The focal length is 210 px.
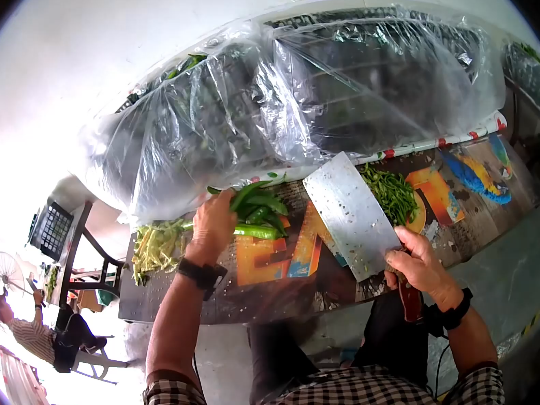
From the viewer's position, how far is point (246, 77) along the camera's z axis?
12.80 inches

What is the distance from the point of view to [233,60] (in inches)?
11.20

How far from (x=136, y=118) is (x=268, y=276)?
379 millimetres

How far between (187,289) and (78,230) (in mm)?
1152

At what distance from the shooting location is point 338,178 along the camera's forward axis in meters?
0.292

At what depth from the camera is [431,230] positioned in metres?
0.283

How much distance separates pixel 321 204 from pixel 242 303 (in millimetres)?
213

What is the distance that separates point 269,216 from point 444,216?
0.341 metres

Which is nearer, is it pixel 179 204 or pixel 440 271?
pixel 440 271

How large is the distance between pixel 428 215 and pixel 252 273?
340 mm

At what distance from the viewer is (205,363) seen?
871 mm

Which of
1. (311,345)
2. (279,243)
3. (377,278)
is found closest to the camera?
(377,278)

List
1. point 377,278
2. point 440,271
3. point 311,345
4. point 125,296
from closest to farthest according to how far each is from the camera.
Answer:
point 440,271 → point 377,278 → point 125,296 → point 311,345

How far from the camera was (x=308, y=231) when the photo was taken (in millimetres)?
369

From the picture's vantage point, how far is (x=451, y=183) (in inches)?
12.13

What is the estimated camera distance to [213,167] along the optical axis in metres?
0.466

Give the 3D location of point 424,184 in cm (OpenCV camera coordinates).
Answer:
(30.5, -3.7, 33.0)

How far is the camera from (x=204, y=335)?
99.0 centimetres

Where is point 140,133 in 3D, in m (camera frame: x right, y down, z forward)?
(-0.237, -0.128, 0.318)

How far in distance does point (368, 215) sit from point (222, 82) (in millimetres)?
320

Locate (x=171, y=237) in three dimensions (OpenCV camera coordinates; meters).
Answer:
(-0.240, 0.085, 0.465)

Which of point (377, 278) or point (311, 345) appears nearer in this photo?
point (377, 278)
